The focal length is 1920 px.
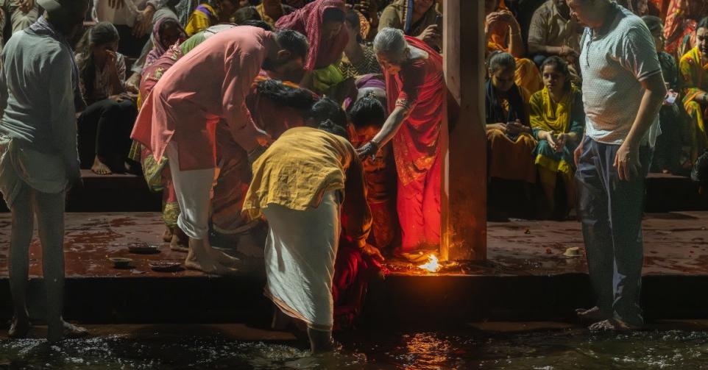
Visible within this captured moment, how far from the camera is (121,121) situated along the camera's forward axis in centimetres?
1580

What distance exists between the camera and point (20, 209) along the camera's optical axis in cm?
1011

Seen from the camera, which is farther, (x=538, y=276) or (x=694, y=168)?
(x=694, y=168)

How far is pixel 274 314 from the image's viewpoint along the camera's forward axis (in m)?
10.9

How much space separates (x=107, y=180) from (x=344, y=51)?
8.59 ft

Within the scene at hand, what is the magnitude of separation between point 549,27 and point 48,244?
8.77 m

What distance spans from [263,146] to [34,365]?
2946 millimetres

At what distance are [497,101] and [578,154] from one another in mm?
4865

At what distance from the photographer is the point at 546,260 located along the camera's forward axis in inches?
480

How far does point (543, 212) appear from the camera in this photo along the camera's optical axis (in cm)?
1575

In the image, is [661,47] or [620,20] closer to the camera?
[620,20]

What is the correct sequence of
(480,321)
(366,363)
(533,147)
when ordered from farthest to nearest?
(533,147)
(480,321)
(366,363)

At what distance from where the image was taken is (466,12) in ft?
38.4

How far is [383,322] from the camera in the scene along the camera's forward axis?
36.4 feet

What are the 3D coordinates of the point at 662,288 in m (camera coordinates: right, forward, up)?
(1.83, 11.42, -0.62)

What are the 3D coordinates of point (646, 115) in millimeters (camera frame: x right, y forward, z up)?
(1555, 10206, 372)

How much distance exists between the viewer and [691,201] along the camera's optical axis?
1641cm

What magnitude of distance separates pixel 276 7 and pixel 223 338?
589cm

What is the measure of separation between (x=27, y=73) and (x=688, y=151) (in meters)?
8.46

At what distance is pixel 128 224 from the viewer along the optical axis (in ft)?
47.3

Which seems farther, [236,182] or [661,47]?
[661,47]

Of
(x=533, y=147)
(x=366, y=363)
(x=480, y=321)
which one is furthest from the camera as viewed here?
(x=533, y=147)

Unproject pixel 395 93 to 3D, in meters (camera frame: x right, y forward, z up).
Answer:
(0.27, 12.60, 0.60)
